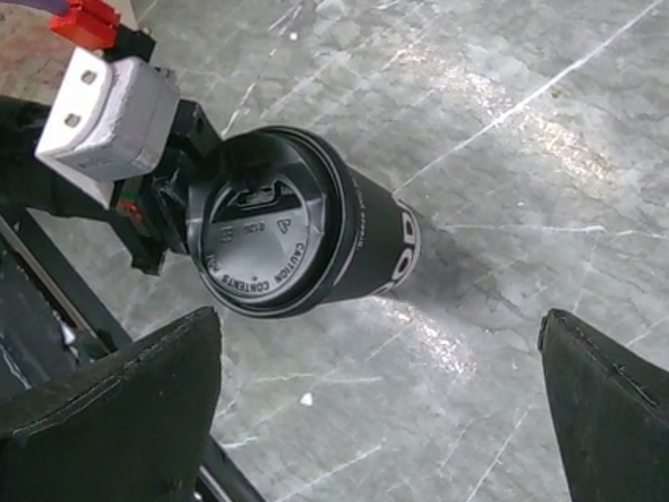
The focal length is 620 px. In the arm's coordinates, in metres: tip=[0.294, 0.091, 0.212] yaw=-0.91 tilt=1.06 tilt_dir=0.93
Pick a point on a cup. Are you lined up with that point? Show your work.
Cup: pixel (294, 232)
Spot straight below the gripper: (563, 323)
Error right in the image: about -0.073 m
Error up in the image: about 0.035 m
Image right, in the arm's axes = (cos(yaw), sin(yaw)) = (cos(-0.91), sin(-0.91)) = (0.614, -0.790)
Image up, in the arm's axes = (-sin(yaw), cos(yaw)) = (0.790, 0.614)
Move = error right * image right + error up * image up = -0.073 * (0.614, -0.790) + 0.035 * (0.790, 0.614) = (-0.017, 0.079) m
Target = tip + move = (0.294, 0.091) + (-0.017, 0.079) = (0.277, 0.170) m
Distance to move = sqrt((-0.017)^2 + 0.079^2) = 0.081 m
Lined up (within 0.02 m)? 0.081 >= 0.02, so no
